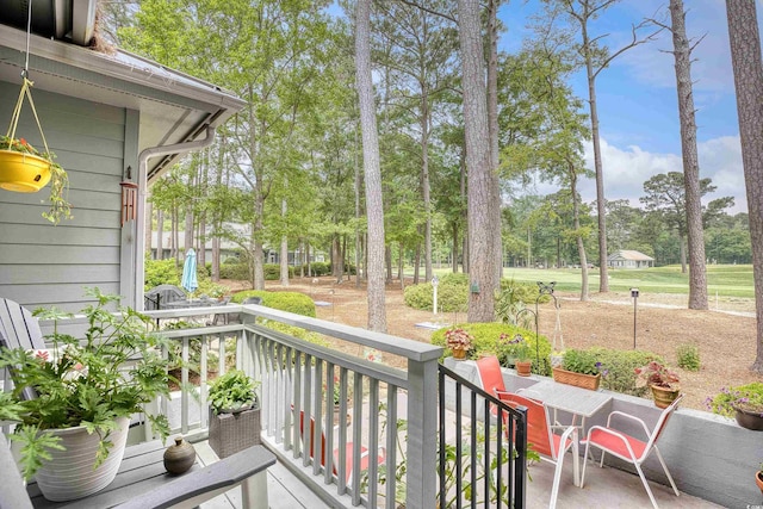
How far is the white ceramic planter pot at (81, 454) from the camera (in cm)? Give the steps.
Edge pixels: (37, 469), (119, 469)
True span ≈ 26.2 cm
Apparent span = 119 - 37 = 82 px
Focal length ≈ 360 px
Distance = focal length × true span / apparent span = 360 × 26.2 / 82 = 115.0 cm
